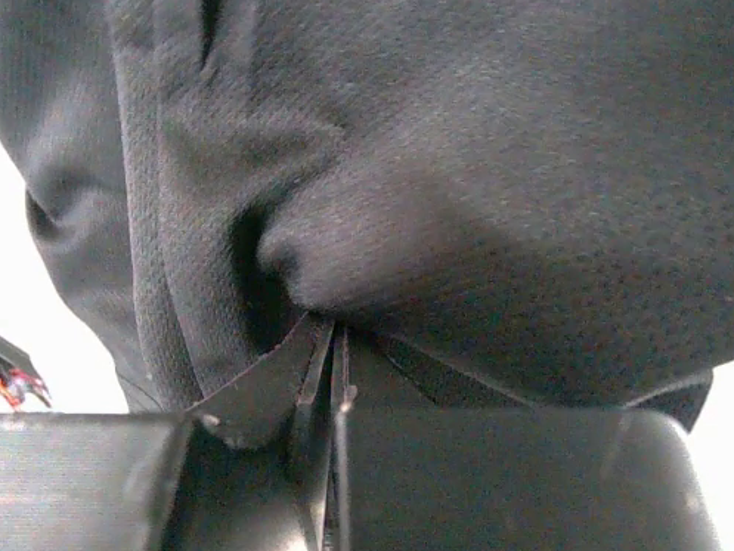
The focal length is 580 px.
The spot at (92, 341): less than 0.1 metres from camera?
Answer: No
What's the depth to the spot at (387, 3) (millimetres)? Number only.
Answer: 91
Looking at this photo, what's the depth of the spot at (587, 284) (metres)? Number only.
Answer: 0.090
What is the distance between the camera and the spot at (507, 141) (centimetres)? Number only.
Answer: 9.0
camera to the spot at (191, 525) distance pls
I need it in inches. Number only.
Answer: 1.5
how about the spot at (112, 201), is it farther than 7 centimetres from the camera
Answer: Yes
